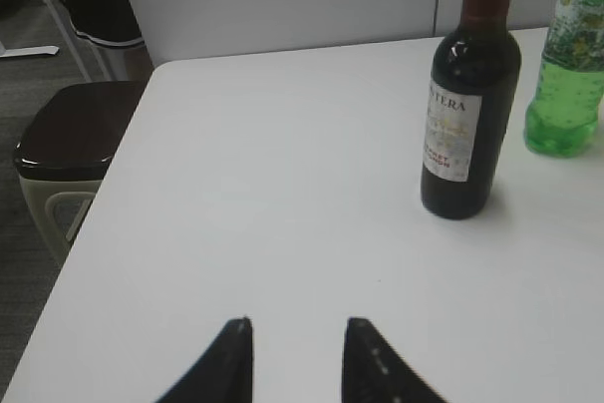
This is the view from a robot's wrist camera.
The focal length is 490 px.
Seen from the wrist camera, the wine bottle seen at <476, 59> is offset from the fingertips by 13.0 cm right.
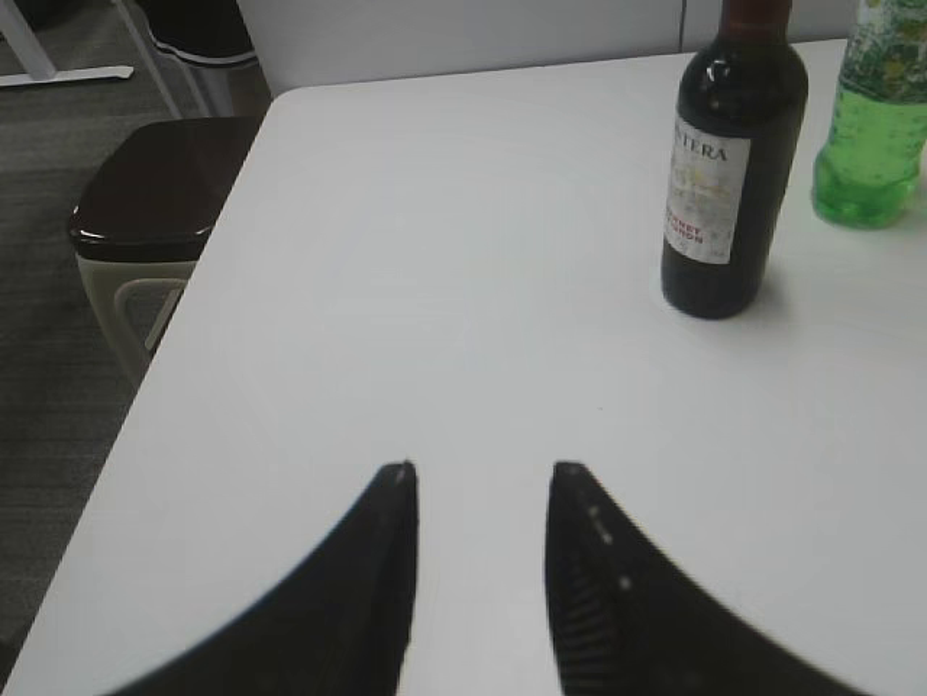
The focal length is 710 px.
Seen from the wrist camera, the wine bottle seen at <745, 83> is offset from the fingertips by 13.1 cm right.
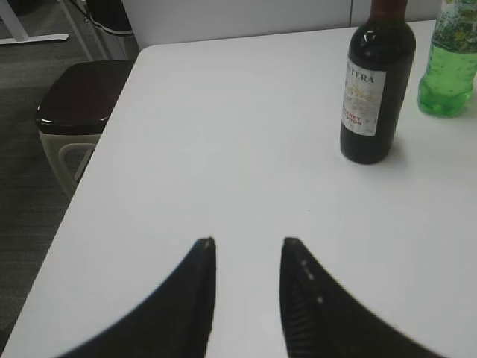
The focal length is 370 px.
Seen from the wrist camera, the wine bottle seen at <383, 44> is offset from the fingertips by 13.1 cm right.
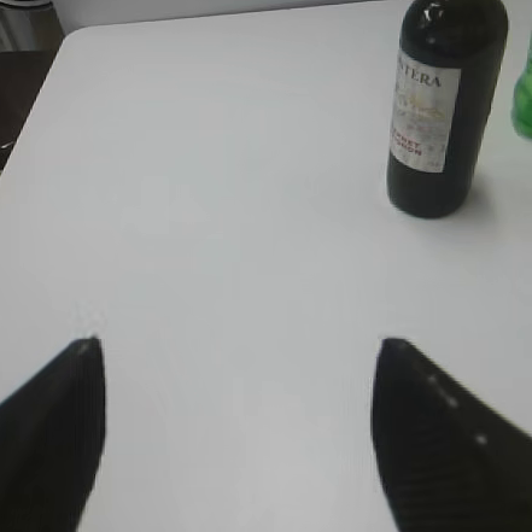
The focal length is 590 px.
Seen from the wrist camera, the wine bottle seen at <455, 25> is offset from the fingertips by 13.0 cm right.
